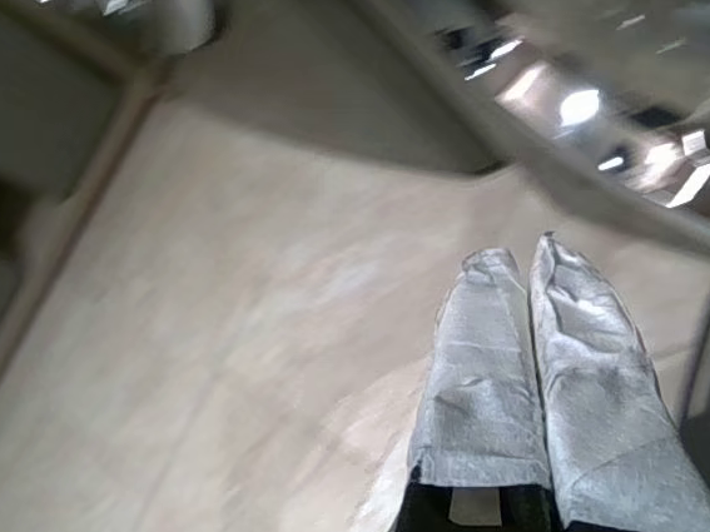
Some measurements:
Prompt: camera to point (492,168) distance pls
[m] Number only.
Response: 1.064

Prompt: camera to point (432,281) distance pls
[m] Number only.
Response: 1.075

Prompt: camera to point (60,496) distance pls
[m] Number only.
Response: 1.384

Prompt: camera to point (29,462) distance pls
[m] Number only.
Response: 1.469

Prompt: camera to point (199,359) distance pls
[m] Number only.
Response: 1.303

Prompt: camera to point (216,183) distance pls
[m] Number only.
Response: 1.448

